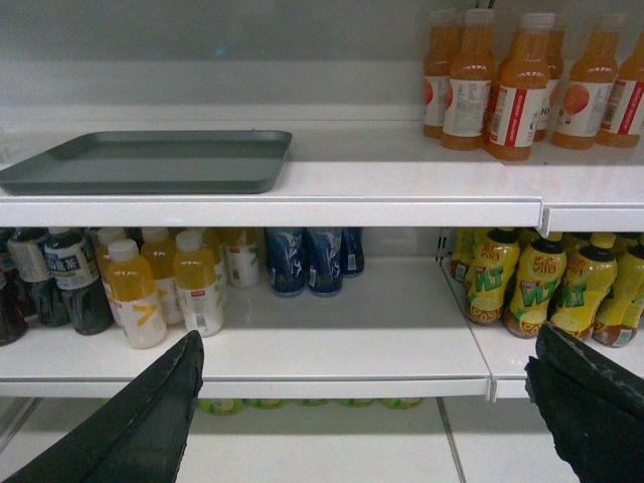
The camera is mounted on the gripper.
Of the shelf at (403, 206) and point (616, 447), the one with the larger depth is the shelf at (403, 206).
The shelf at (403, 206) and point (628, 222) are 27.5cm apart.
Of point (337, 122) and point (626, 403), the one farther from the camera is point (337, 122).
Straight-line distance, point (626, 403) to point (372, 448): 82.0cm.
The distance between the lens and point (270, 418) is 86.0cm.
